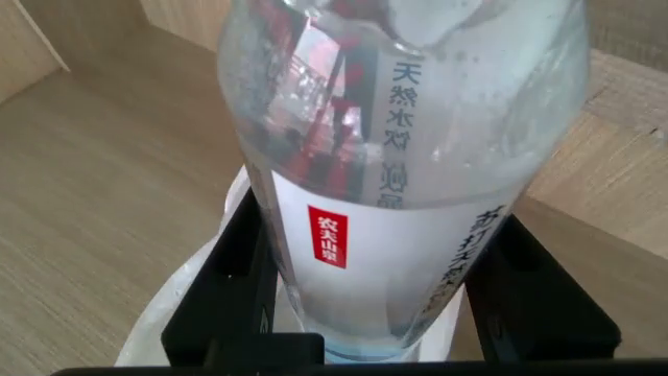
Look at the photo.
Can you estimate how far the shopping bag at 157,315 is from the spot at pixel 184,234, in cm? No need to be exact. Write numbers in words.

twelve centimetres

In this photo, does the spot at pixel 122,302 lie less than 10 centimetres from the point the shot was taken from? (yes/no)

no

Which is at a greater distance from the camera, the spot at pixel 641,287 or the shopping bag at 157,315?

the spot at pixel 641,287

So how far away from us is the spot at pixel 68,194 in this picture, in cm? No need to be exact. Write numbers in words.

thirty-seven centimetres

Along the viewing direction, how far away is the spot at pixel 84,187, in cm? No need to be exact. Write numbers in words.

thirty-eight centimetres

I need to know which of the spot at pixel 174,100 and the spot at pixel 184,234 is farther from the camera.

the spot at pixel 174,100

